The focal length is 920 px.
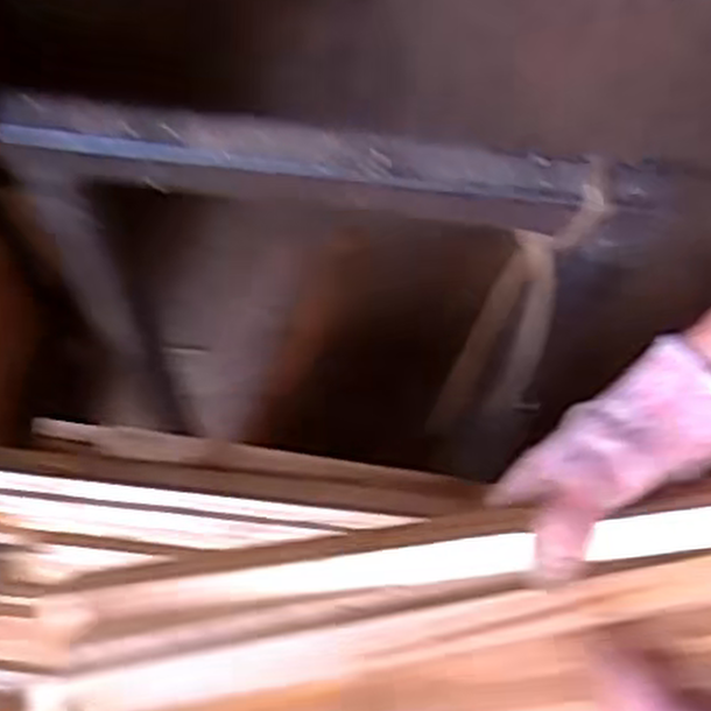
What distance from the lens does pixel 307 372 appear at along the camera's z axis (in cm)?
198.0

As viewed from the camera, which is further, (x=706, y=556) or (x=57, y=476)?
(x=57, y=476)

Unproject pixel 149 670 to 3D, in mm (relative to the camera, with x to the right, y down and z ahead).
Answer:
(-110, 163, 508)

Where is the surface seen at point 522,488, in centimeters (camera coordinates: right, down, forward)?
(9.0, 7.0, 52.8)

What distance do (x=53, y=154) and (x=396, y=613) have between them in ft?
1.006

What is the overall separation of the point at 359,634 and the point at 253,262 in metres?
1.456

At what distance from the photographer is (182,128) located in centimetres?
48.0

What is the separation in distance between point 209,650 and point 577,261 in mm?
298

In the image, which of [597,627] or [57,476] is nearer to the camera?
[597,627]

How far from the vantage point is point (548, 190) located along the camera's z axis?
486 mm

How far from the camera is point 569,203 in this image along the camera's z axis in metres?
0.486

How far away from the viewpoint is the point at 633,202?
482 millimetres

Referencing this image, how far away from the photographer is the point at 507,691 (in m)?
0.481

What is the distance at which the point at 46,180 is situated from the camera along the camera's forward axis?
515 millimetres

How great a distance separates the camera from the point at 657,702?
43.9 cm

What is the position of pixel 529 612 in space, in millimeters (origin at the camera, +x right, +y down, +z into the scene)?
(83, 122, 477)

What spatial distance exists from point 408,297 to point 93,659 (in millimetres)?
1486

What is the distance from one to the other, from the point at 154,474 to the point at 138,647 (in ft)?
1.449

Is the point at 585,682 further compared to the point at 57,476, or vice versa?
the point at 57,476

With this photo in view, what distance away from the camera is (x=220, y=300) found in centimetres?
191.1

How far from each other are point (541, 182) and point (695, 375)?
0.122 metres
